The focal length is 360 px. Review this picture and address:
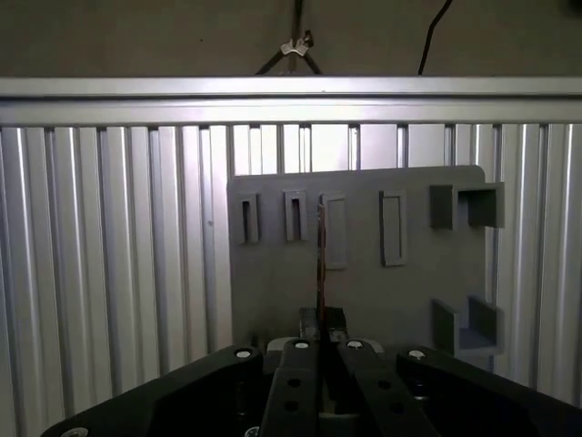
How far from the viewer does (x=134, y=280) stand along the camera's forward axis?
28.9 cm

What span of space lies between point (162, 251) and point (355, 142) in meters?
0.178

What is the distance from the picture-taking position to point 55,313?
28.8cm

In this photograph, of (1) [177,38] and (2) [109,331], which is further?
(1) [177,38]

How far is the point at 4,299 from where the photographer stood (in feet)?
0.936

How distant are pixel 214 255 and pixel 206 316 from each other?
51mm

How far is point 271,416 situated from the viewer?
0.076 m

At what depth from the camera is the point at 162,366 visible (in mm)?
296

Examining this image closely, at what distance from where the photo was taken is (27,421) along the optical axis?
29.4 centimetres

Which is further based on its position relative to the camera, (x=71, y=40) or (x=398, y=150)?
(x=71, y=40)

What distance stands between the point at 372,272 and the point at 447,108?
146mm

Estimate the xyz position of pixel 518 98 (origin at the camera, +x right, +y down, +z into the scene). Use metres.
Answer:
(0.187, -0.101, 0.292)

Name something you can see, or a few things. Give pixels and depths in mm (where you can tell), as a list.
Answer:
- ram (320, 259)
- grey fixture plate (364, 291): 289 mm

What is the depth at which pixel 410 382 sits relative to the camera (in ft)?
0.356

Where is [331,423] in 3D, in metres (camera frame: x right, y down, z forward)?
(0.009, 0.047, 0.084)

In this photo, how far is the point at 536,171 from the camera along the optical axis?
0.973ft

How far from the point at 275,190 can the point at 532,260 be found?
0.740ft
